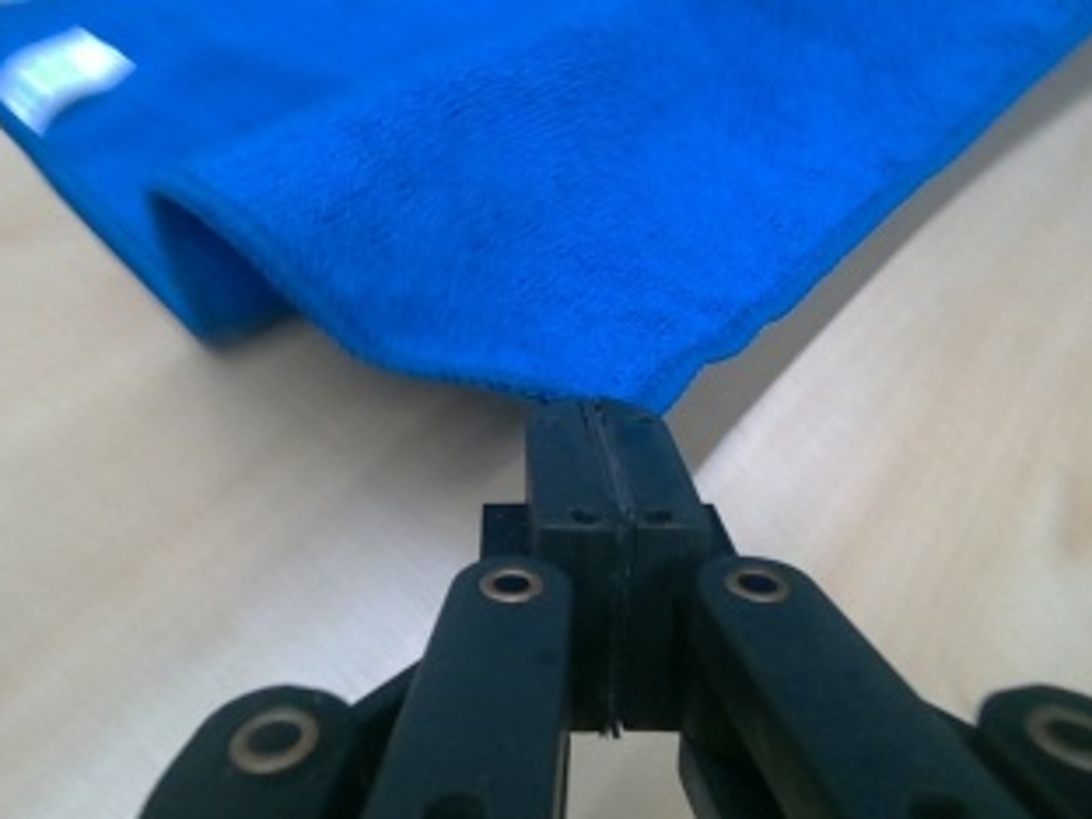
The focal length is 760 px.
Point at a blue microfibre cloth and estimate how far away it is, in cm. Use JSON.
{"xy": [540, 187], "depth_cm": 18.1}
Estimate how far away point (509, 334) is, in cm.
16.4
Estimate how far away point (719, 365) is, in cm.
17.3
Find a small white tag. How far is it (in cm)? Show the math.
Position in the image: (64, 68)
Endpoints: (7, 105), (104, 44)
Size in pixels = √((104 - 7)² + (105 - 44)²) = 115 px
True size ≈ 3.3 cm
Depth = focal length × true size / size in pixels = 760 × 3.3 / 115 = 21.8 cm
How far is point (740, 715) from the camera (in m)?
0.063
